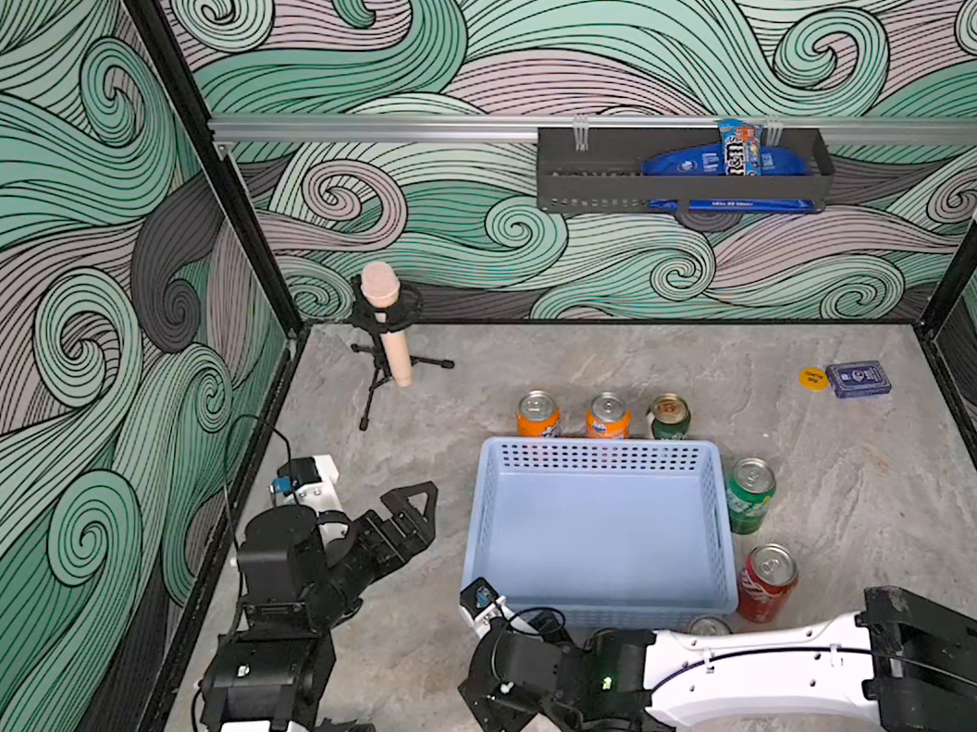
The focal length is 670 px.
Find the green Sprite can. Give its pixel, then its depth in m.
(750, 489), 0.890 m
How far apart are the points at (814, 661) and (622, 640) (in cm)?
16.5
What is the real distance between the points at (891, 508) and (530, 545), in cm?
53.4
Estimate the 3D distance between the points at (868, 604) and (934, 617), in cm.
4.5
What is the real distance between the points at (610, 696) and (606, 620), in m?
0.309
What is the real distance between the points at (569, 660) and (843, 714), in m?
0.230
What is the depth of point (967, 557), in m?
0.942
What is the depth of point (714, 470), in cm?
94.4
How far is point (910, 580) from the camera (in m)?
0.923
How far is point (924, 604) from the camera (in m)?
0.469
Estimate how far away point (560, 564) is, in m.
0.923
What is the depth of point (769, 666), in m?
0.484
